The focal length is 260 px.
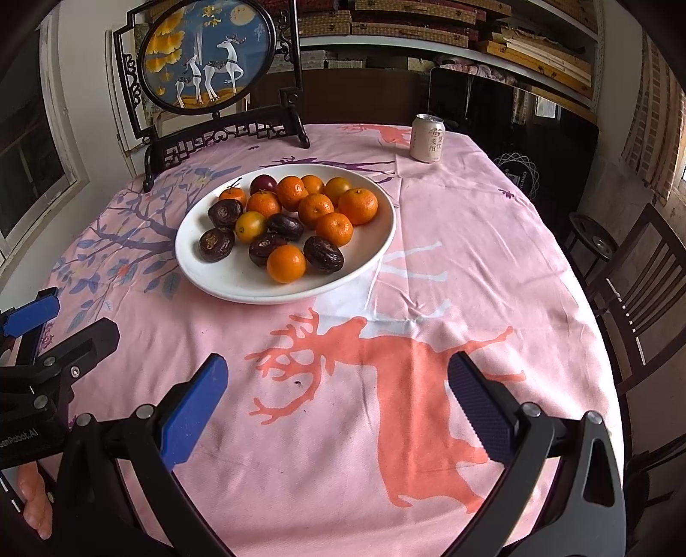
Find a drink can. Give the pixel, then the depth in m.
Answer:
(427, 138), 0.422 m

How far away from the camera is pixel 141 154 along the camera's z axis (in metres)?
1.100

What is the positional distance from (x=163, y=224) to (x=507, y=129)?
266.7 cm

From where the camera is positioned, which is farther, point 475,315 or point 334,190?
point 334,190

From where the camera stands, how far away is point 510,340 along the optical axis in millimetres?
204

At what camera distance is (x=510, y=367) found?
0.181 metres

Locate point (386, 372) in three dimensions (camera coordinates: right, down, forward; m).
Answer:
(0.036, 0.073, 0.195)

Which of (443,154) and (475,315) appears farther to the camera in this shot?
(443,154)

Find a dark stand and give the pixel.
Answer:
(206, 69)

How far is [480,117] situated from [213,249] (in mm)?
2872

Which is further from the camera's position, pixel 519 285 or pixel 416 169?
pixel 416 169

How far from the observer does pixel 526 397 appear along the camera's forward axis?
0.160 metres

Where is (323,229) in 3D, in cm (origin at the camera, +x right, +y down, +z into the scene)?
(-1.6, -5.2, 26.8)

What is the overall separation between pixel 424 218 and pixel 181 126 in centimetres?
146.2

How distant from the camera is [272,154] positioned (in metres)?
0.487

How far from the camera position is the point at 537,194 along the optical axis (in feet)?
3.306

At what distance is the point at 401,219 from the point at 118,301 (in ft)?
1.236

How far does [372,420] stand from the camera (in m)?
0.171

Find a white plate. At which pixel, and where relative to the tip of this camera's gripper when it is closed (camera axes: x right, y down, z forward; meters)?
[240,282], offset (-0.100, -0.034, 0.122)

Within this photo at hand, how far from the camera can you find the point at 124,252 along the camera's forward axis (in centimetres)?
30.7
